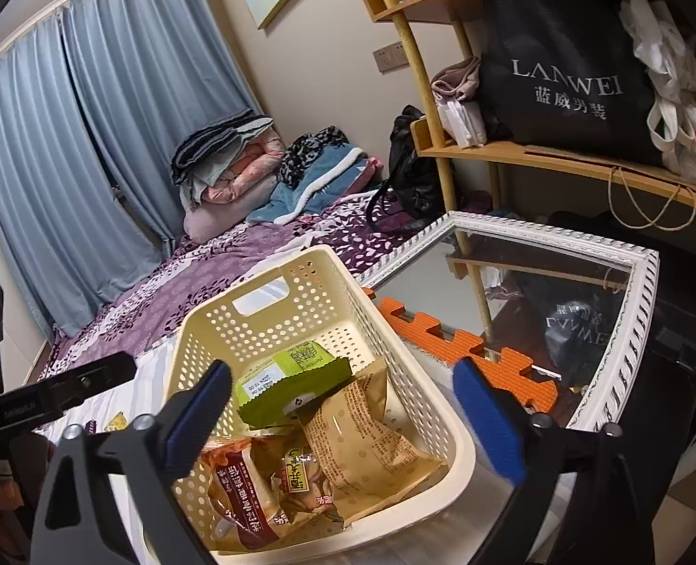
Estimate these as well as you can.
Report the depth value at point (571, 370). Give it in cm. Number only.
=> 20.2
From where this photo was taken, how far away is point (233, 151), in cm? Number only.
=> 117.4
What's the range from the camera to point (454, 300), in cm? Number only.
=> 35.4
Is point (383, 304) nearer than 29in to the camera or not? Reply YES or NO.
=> YES
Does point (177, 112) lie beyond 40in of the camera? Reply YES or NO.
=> YES
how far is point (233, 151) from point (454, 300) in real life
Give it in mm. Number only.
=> 1230
